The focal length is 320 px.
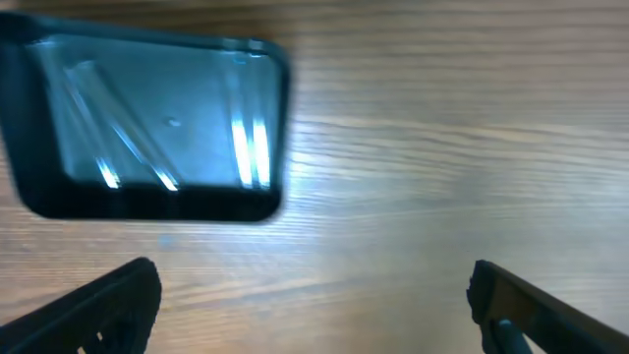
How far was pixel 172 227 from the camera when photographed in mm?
287

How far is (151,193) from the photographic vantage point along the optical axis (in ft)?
0.881

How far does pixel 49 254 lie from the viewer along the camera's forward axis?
28.0 centimetres

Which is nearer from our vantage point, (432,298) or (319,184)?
(319,184)

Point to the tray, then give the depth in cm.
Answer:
(39, 192), 23.6 cm

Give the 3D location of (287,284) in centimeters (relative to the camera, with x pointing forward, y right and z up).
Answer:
(32.9, -2.6, -10.7)

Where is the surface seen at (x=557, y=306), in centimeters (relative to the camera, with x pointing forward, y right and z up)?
(7.1, 5.4, -2.8)

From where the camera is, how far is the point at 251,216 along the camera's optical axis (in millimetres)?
281

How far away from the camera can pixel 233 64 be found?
0.243m

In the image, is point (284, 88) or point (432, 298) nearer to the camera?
point (284, 88)

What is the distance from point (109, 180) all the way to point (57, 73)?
85 mm

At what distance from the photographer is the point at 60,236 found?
0.904ft

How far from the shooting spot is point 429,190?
1.014ft

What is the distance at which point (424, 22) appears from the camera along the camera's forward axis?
0.829ft

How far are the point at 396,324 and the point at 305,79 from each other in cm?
29.3

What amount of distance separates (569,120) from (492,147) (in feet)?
0.258

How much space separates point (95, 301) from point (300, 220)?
23.1 centimetres

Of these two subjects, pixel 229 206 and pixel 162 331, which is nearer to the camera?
pixel 229 206
